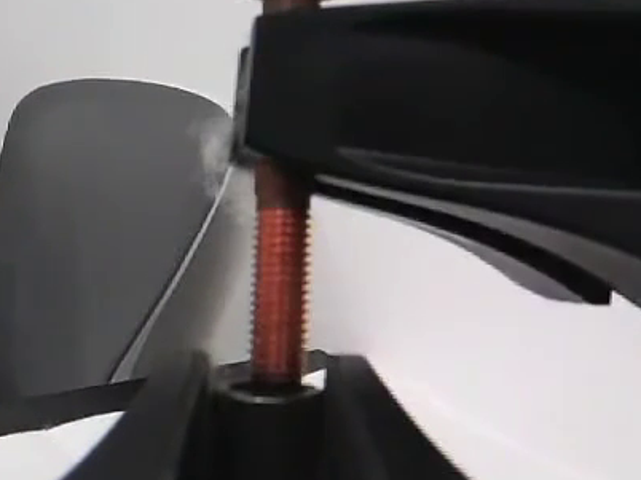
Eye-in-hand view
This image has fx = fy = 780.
Query: What distance is the black sleeve located at (x=257, y=474) from the camera at?
Result: The camera is 10.3 cm from the black sleeve located at (x=257, y=474).
Query: Which is further off, pixel (x=289, y=94) or pixel (x=69, y=83)?
Result: The farther one is pixel (x=69, y=83).
Query: Order pixel (x=507, y=334) and pixel (x=59, y=51) by distance to the camera: which is closest?
Result: Pixel (x=507, y=334) is closest.
Query: Between pixel (x=147, y=16) and the black sleeve located at (x=257, y=474), what's the distance?
Result: Approximately 104.3 cm.
Query: Not the pixel distance, the real one: how far is pixel (x=507, y=334) from pixel (x=47, y=27)?
Result: Best guess: 86.7 cm.
Query: Find the real distance, not the image one, between pixel (x=289, y=94) and pixel (x=69, y=83).
Result: approx 110.5 cm
Query: Where along the depth axis is pixel (x=147, y=16), counting from the camera?
Result: 106.2 cm or so.
Query: Distance of pixel (x=590, y=442) from the lens?
Result: Maybe 72.5 cm.
